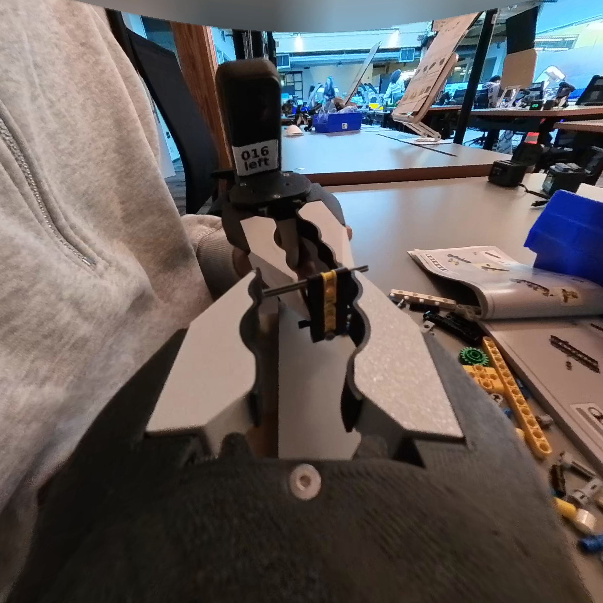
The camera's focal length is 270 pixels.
**How far away from the viewer does point (389, 45) sit?**
4.67 m

**Out of point (48, 103) and point (255, 321), which one is the farther away?**
Point (48, 103)

**need distance point (255, 321) to point (231, 57)**
5.65 m

**Estimate the camera's range to point (494, 61).**
3.99 m

**depth from camera for point (92, 84)**
0.18 m

**Checking: how far is point (231, 57) from my camera right now?**
4.13 m

